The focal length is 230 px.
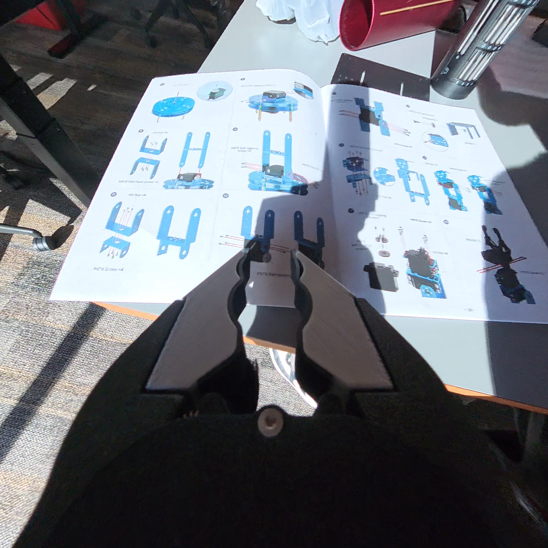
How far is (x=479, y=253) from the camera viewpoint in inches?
8.26

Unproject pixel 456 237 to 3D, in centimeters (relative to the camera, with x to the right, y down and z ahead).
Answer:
(17.0, -3.4, 21.4)

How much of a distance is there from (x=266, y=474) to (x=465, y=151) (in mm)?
366

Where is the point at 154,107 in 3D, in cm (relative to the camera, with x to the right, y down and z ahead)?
(-12.9, -18.0, 24.8)

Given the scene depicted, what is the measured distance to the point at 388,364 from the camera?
2.70 inches

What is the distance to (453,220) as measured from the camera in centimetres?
22.2

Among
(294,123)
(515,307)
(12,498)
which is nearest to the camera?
(515,307)

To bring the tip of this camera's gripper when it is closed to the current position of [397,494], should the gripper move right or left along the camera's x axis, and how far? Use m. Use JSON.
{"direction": "right", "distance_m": 0.022}

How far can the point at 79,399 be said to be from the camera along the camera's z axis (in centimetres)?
75.7

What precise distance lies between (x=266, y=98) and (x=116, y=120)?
1.505 m

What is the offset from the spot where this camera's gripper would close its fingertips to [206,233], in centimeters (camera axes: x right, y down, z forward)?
(-5.3, -1.8, 2.8)

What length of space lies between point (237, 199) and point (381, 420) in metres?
0.180

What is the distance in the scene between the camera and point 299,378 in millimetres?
79

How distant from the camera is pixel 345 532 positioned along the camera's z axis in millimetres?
38

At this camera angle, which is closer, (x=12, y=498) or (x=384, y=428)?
(x=384, y=428)

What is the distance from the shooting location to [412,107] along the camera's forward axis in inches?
11.40

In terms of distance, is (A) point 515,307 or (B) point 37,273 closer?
(A) point 515,307

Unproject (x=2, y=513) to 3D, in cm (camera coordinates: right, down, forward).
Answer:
(-75.1, 66.4, 63.7)

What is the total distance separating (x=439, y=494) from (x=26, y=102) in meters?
0.830

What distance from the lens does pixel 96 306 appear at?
34.65 inches

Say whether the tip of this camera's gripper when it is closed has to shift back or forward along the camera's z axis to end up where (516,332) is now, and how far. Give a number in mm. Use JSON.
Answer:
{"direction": "forward", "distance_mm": 30}

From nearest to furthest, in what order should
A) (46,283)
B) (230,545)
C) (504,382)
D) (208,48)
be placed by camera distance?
(230,545) → (504,382) → (46,283) → (208,48)

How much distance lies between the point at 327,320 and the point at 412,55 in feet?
1.574

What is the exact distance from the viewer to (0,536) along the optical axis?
620 mm

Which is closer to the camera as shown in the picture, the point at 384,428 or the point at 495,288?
the point at 384,428

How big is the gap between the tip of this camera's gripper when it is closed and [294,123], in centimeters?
16.6

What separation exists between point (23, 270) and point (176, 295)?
1.183 meters
